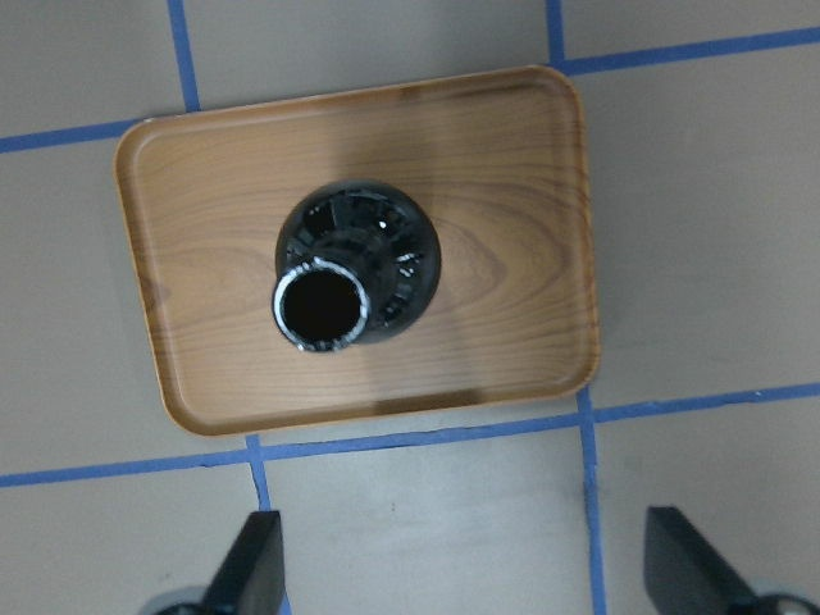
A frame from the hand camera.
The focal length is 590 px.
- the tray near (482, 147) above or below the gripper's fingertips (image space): above
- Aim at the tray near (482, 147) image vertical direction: up
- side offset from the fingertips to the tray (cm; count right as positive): 3
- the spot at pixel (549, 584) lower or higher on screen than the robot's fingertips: lower
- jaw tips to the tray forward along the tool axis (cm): 25
